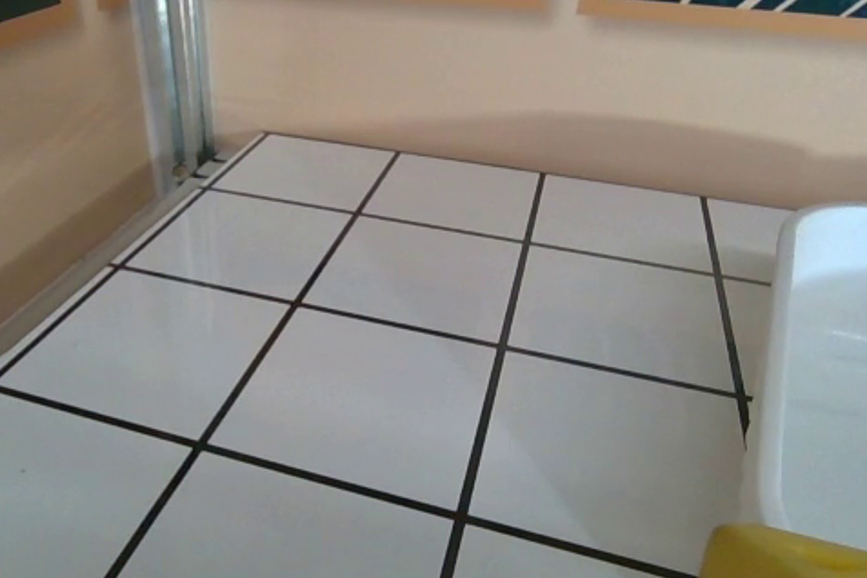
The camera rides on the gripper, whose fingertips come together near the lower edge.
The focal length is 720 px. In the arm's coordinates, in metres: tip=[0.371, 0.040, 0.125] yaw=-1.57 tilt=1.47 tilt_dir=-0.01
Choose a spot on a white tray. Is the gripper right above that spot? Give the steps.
White tray: at (831, 462)
Going straight down, the gripper lands: below the image
Offset right in the image ≈ 0.184 m
Offset up in the image ≈ 0.128 m
Image right, in the arm's axes = (cos(yaw), sin(yaw)) = (cos(-1.57), sin(-1.57)) = (0.001, -1.000)
Image up, in the arm's axes = (-sin(yaw), cos(yaw)) = (1.000, 0.001)
Move = offset right · image right + offset up · image up = 0.184 · (0.001, -1.000) + 0.128 · (1.000, 0.001) = (0.128, -0.184) m
New position = tip + move = (0.371, 0.040) + (0.128, -0.184) = (0.499, -0.144) m
Distance to move = √(0.128² + (-0.184)²) = 0.224 m
Lined up (within 0.02 m)? 0.224 ≥ 0.02, so no
